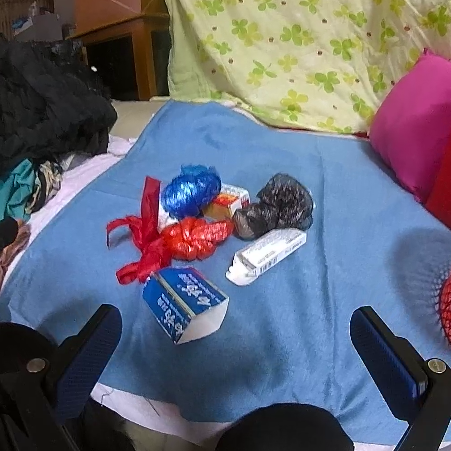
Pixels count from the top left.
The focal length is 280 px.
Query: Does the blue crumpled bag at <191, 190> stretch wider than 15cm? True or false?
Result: false
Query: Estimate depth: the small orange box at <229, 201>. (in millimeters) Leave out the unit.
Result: 418
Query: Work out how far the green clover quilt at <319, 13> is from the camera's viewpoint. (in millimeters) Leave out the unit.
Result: 787
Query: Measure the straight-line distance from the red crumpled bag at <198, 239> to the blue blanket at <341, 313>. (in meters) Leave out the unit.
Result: 0.204
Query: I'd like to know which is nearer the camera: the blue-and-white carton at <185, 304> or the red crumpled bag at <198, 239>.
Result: blue-and-white carton
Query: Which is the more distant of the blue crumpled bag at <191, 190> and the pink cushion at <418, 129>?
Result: pink cushion
